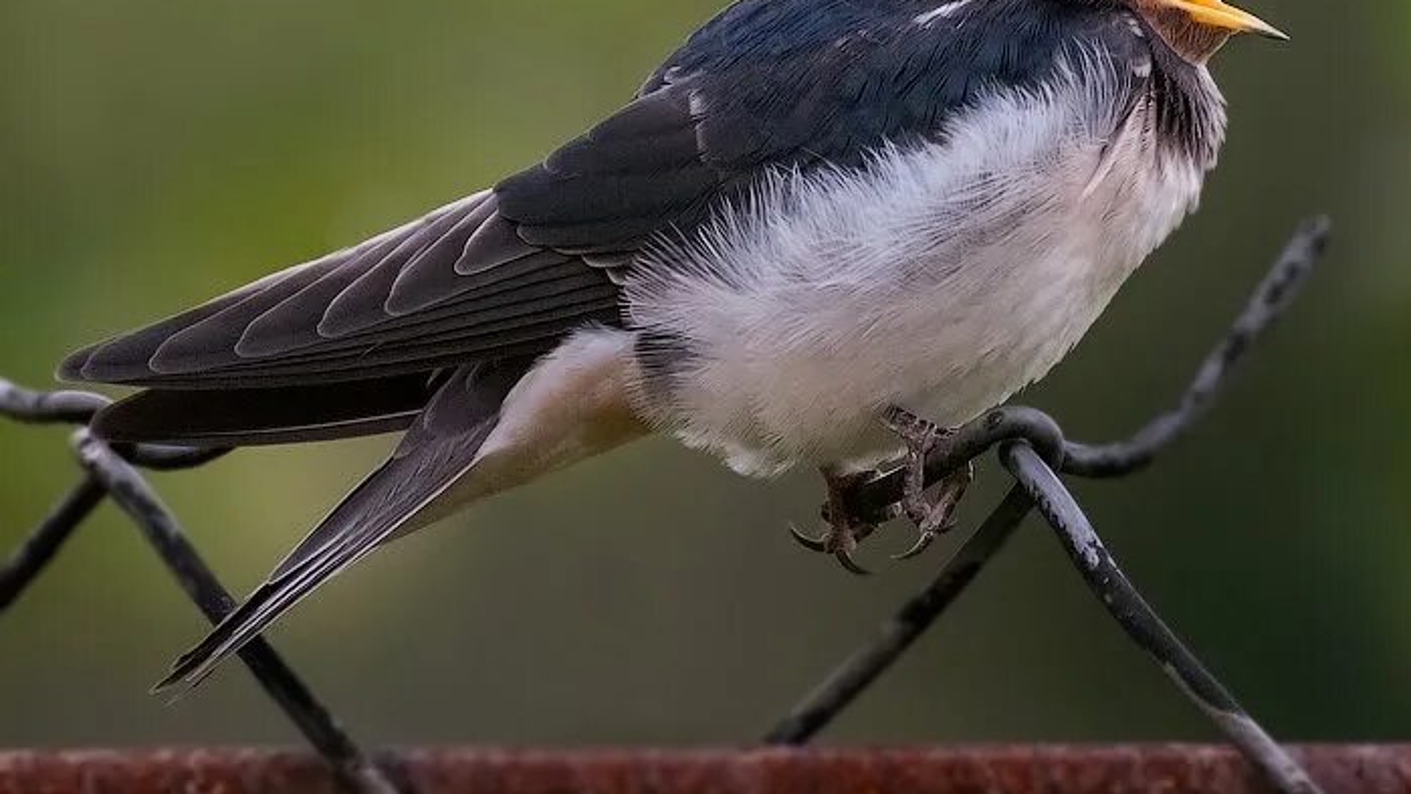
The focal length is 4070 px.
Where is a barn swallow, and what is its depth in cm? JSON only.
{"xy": [760, 221], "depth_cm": 45.6}
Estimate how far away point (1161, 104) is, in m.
0.467
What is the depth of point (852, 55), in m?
0.472
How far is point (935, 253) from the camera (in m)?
0.456
